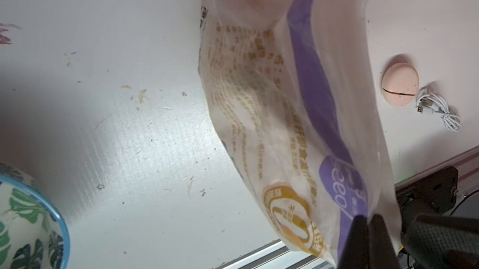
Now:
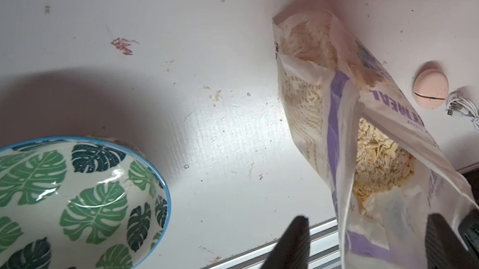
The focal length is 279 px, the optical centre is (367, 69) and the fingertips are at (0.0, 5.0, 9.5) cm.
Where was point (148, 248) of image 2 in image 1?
out of view
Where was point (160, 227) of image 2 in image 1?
out of view
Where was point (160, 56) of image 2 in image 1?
[55, 47]
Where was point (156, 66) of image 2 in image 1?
[50, 60]
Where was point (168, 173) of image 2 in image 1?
[74, 197]
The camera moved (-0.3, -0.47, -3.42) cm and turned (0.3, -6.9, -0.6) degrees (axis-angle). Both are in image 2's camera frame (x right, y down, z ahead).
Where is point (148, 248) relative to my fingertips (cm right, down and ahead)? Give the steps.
Same point in image 1: out of view, so can't triangulate
Depth ≈ 22.5 cm
Right of the camera ≈ -17.7 cm
Down from the camera ≈ 13.5 cm
From the fingertips = (right, down, depth) - fingertips = (-17.7, 13.5, 22.5) - (0.0, 5.0, 9.5) = (-17.7, 8.5, 13.0) cm
If I closed now, would that point be between the fingertips? no
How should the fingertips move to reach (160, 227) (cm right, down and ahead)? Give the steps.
Same point in image 1: out of view, so can't triangulate
Depth ≈ 22.7 cm
Right of the camera ≈ -16.9 cm
Down from the camera ≈ 12.1 cm
From the fingertips = (right, down, depth) - fingertips = (-16.9, 12.1, 22.7) - (0.0, 5.0, 9.5) = (-16.9, 7.1, 13.2) cm
If I closed now, would that point be between the fingertips? no
